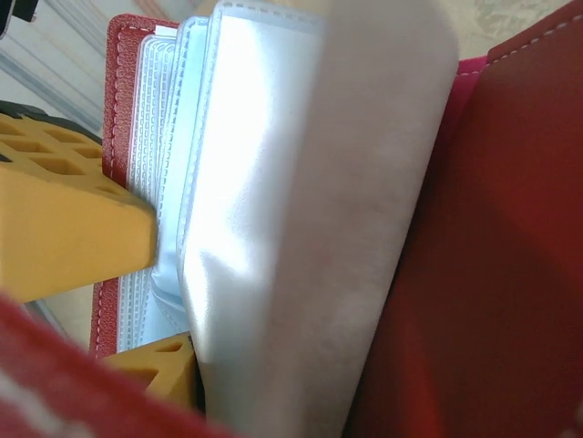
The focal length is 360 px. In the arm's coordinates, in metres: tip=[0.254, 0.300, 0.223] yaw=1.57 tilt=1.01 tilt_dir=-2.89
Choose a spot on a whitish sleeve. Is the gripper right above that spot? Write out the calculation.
Whitish sleeve: pixel (310, 229)
Going straight down, the gripper lands at: (291, 346)
Error right in the image ≈ 0.018 m
Error up in the image ≈ 0.015 m
Image right, in the arm's axes = (cos(yaw), sin(yaw)) = (cos(1.57), sin(1.57)) = (0.001, 1.000)
Image up, in the arm's axes = (-sin(yaw), cos(yaw)) = (-1.000, 0.001)
Move = error right * image right + error up * image up = 0.018 * (0.001, 1.000) + 0.015 * (-1.000, 0.001) = (-0.015, 0.018) m
Target = tip + move = (0.254, 0.300) + (-0.015, 0.018) = (0.239, 0.318) m
Distance to move = sqrt((-0.015)^2 + 0.018^2) = 0.023 m
Lined up (within 0.02 m)? 0.023 >= 0.02, so no
